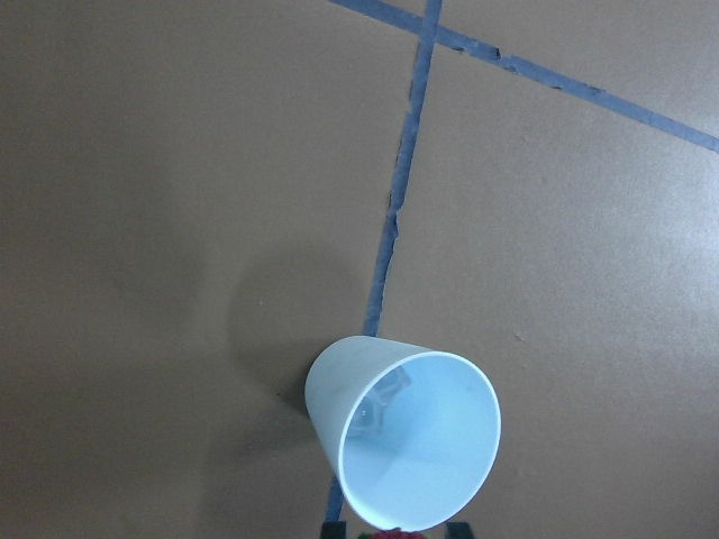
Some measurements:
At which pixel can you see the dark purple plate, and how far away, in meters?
not in view
distance from camera to the spot at (425, 93), in meters?
0.289
Where in the image do you see the cup, and how far from the camera (in meters)?
(421, 460), 0.252 metres
